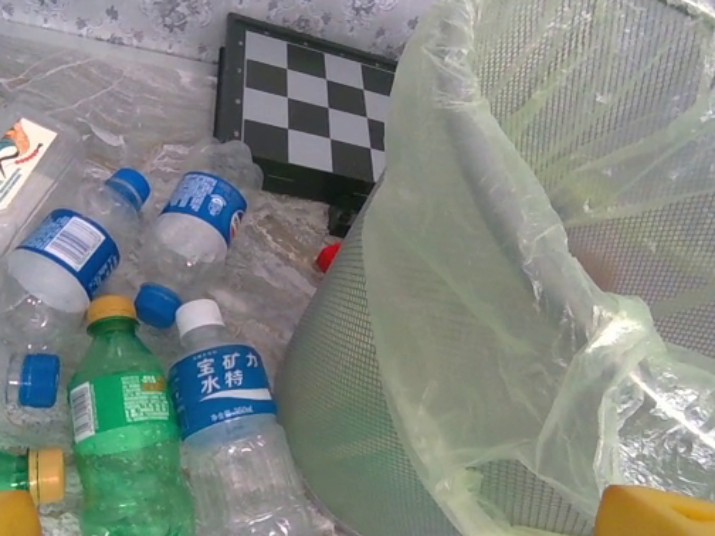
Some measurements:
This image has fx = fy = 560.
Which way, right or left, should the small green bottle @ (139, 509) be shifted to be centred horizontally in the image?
right
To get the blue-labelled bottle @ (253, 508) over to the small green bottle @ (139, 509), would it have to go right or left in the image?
left
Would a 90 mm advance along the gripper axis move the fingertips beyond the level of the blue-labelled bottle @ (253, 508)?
no
